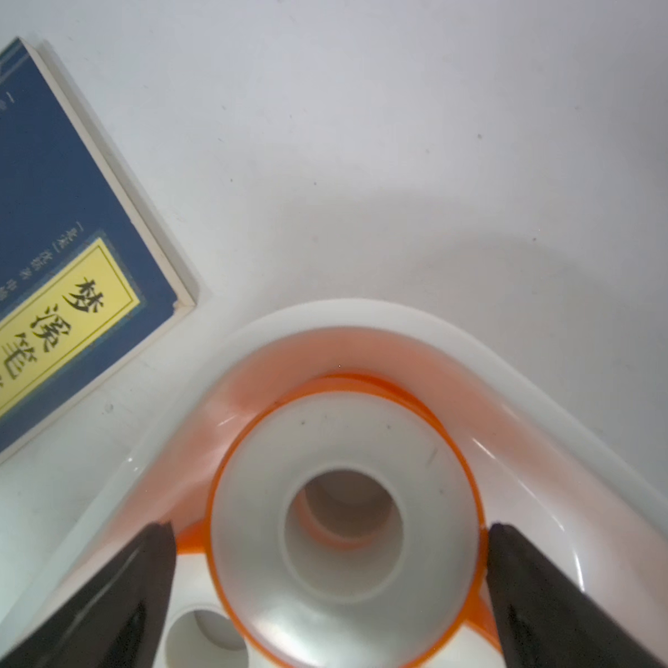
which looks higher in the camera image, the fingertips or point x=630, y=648 the fingertips
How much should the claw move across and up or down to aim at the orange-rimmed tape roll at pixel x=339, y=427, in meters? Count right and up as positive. (0.004, 0.025)
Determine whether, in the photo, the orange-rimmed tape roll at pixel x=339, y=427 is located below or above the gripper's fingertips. above
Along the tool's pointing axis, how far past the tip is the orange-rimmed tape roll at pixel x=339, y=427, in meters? 0.013
